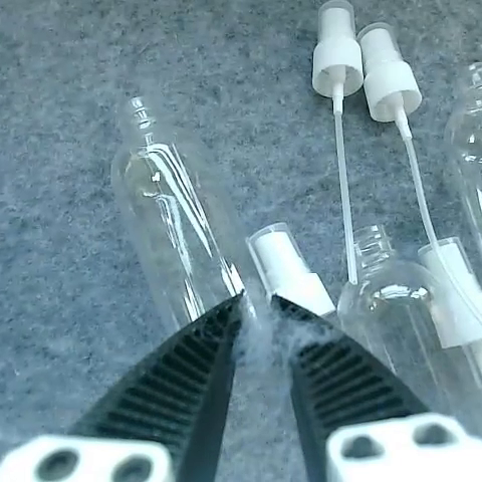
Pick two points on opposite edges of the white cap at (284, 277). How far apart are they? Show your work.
Actual span: about 1.9 cm
Edges: (265, 288), (306, 265)
Apparent span = sqrt((306 - 265)^2 + (288 - 265)^2) = 47 px
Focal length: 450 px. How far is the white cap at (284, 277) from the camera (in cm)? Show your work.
Depth = focal length * actual span / apparent span = 450 * 1.9 / 47 = 18.2 cm
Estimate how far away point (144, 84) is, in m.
0.222
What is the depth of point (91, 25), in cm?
23.2
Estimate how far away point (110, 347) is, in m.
0.187
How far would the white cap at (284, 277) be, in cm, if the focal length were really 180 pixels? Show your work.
Depth = focal length * actual span / apparent span = 180 * 1.9 / 47 = 7.3 cm
